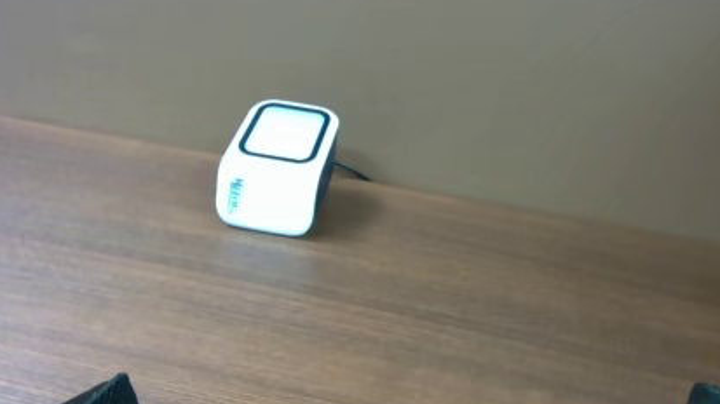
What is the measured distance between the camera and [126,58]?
0.655m

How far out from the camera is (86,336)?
1.242 feet

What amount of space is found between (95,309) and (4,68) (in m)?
0.435

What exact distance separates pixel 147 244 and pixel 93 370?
15.0 centimetres

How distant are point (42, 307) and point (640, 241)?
549mm

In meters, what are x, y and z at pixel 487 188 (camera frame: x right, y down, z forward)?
(0.144, -0.015, 0.629)

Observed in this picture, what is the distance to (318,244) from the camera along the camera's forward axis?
20.22 inches

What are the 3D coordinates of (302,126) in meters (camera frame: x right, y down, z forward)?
(-0.054, -0.073, 0.554)

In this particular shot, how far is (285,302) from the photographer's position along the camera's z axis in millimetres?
433

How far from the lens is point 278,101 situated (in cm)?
57.9

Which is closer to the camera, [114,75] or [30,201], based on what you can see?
[30,201]

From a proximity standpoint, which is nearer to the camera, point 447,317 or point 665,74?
point 447,317

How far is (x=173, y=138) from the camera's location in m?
0.685

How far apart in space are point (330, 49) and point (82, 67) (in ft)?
0.958

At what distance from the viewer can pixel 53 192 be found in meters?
0.554

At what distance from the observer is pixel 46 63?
68.0 cm

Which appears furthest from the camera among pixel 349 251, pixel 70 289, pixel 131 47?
pixel 131 47

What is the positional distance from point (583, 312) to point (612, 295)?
47 mm

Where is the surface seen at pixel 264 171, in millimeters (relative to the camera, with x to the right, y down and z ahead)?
(-82, -27, 506)

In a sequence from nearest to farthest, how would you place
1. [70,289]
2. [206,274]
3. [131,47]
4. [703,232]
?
[70,289]
[206,274]
[703,232]
[131,47]

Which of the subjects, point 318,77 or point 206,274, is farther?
point 318,77

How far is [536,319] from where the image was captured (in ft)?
1.440

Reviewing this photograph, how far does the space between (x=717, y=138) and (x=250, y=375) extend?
507 mm
